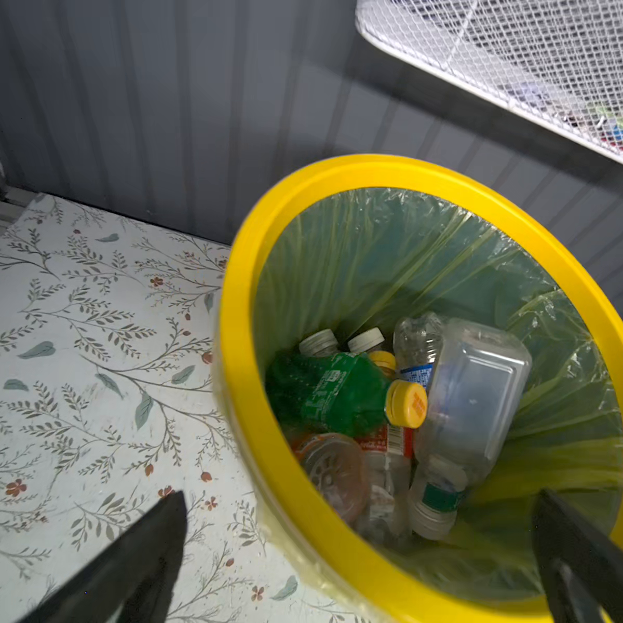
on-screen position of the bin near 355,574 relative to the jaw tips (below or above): Below
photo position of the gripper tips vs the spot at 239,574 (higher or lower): Higher
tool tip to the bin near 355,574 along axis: 9 mm
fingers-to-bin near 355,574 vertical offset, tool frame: Down by 43 mm
